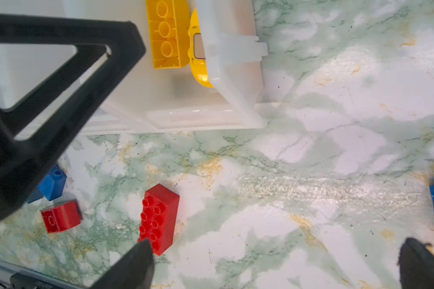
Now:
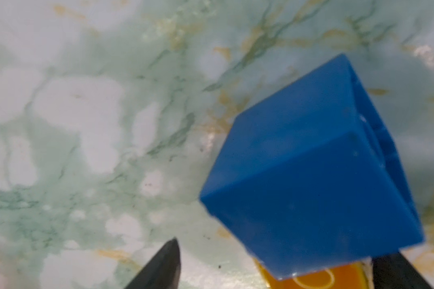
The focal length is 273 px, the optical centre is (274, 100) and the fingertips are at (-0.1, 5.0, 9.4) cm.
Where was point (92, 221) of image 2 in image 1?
[307, 195]
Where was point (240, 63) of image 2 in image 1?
out of view
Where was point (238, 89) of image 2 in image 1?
out of view
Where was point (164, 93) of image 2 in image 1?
[405, 153]
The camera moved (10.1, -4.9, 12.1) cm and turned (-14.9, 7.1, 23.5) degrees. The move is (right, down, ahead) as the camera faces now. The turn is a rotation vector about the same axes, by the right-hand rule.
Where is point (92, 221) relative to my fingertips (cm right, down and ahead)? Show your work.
Match in image 1: (307, 195)
Lens distortion: small
With the camera's turn undone = (307, 195) rotated by (14.9, -7.1, -23.5) degrees = (292, 109)
Parallax in x = 292 - 92 = 200 px
Pixels from centre = 292 - 274 = 18 px
Depth = (focal length * move right - pixels from centre * move ahead) / parallax = (273 * 10.1 - 18 * 12.1) / 200 = (2757.3 - 217.8) / 200 = 2539.5 / 200 = 12.7 cm
Right of the camera ≈ -8.6 cm
Down from the camera ≈ 5.3 cm
Offset = (right, down, depth) - fingertips = (-8.6, 5.3, 12.7) - (-0.1, 5.0, 9.4) = (-8.5, 0.3, 3.3) cm
Is that point where the fingertips would close? no
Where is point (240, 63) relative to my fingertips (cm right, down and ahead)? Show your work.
Match in image 1: out of view, so can't triangulate
Estimated depth ≈ 7.7 cm
Right of the camera = (x - centre x) * depth / focal length = (240 - 274) * 7.7 / 273 = -1.0 cm
Down from the camera = (y - centre y) * depth / focal length = (63 - 100) * 7.7 / 273 = -1.0 cm
Offset = (right, down, depth) - fingertips = (-1.0, -1.0, 7.7) - (-0.1, 5.0, 9.4) = (-0.9, -6.0, -1.7) cm
Is that point where the fingertips would close? no
